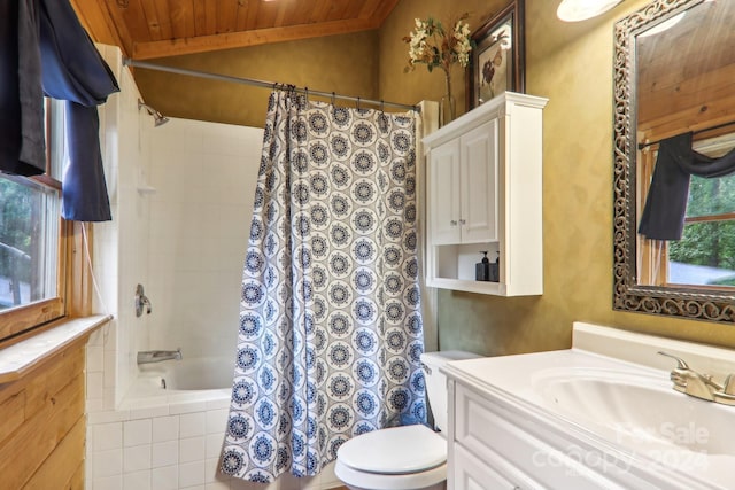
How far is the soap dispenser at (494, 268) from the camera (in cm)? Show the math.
Endpoints: (496, 251), (496, 282)
Actual size ≈ 12.7 cm
Apparent size = 282 − 251 = 31 px
Focal length ≈ 400 px
Depth = focal length × actual size ÷ apparent size = 400 × 12.7 ÷ 31 = 163.9 cm
